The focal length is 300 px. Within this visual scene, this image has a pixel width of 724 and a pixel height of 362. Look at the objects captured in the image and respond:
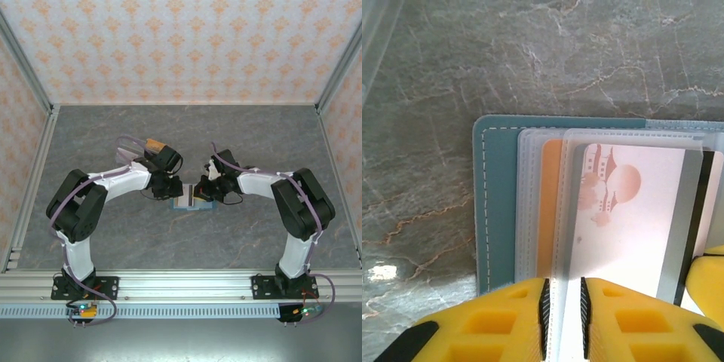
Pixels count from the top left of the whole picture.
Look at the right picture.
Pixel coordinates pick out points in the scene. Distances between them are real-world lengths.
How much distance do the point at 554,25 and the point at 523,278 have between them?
8.0cm

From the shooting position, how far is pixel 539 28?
0.086m

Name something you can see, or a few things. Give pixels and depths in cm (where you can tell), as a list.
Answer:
- table (550, 61): 9.0 cm
- card holder (495, 204): 9.1 cm
- limp clear sleeve (566, 181)
- credit cards (633, 219): 9.9 cm

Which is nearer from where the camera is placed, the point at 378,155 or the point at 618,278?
the point at 378,155

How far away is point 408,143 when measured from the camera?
8.5 centimetres

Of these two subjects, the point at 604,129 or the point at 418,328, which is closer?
the point at 418,328

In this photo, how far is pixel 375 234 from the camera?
3.54 inches

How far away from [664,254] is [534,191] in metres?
0.056

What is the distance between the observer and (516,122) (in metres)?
0.090

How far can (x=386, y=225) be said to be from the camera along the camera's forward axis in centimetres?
9.0

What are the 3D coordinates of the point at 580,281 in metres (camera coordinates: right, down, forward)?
(0.013, 0.035, 0.101)

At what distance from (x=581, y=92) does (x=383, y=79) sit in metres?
0.056

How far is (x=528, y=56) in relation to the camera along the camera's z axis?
0.088m

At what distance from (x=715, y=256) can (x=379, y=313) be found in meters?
0.118

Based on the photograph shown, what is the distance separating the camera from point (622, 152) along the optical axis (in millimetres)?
92

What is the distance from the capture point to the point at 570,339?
4.27 inches

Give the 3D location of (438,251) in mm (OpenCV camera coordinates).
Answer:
(-34, 23, 97)
